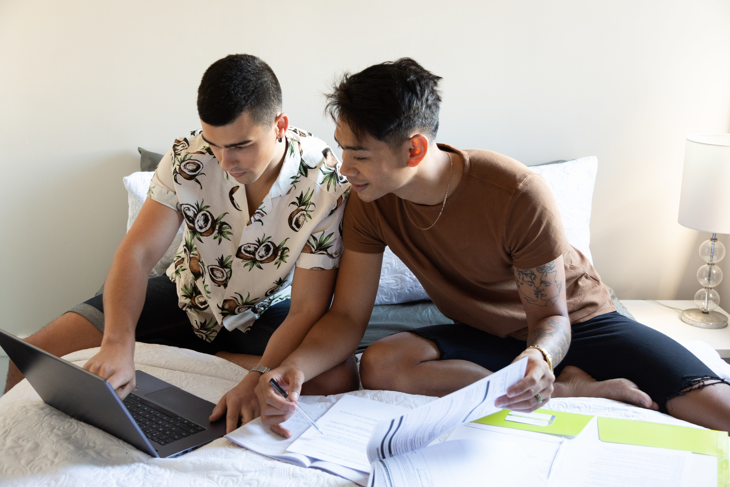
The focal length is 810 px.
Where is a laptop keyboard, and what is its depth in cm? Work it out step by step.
Pixel: (159, 421)
Edge pixels: (124, 404), (194, 434)
Apparent size = √((194 − 124)² + (434 − 404)²) = 76 px
Actual size ≈ 13.6 cm
Depth = focal length × actual size ÷ apparent size = 810 × 13.6 ÷ 76 = 144.9 cm
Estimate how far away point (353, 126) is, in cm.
155.7
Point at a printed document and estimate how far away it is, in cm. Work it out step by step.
Pixel: (442, 414)
Edge pixels: (367, 453), (526, 366)
Apparent size = √((526 − 367)² + (453 − 366)²) = 181 px
Actual size ≈ 28.1 cm
Depth = focal length × actual size ÷ apparent size = 810 × 28.1 ÷ 181 = 125.8 cm
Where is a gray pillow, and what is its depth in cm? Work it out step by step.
Pixel: (421, 317)
Edge pixels: (369, 324), (620, 302)
Apparent size = √((620 − 369)² + (324 − 302)²) = 252 px
Actual size ≈ 67.4 cm
Depth = focal length × actual size ÷ apparent size = 810 × 67.4 ÷ 252 = 216.6 cm
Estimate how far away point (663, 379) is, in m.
1.621
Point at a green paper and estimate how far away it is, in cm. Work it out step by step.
Pixel: (555, 427)
Edge pixels: (474, 421), (588, 423)
Apparent size = √((588 − 474)² + (423 − 421)²) = 114 px
Actual size ≈ 19.4 cm
Depth = focal length × actual size ÷ apparent size = 810 × 19.4 ÷ 114 = 137.8 cm
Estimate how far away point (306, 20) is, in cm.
235.2
